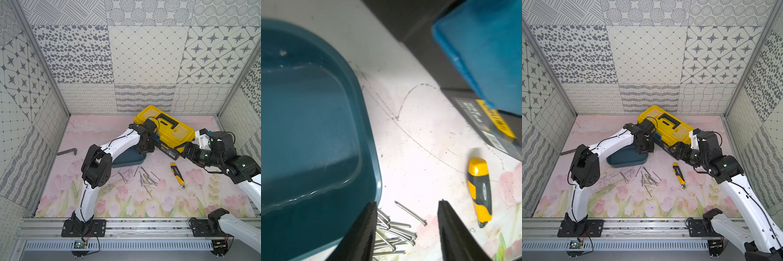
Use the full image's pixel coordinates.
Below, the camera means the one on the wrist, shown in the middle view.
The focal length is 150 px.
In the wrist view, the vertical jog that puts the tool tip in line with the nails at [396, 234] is 158 mm down.
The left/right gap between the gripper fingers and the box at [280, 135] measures 131 mm left.
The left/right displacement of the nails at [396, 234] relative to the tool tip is 18 mm left.
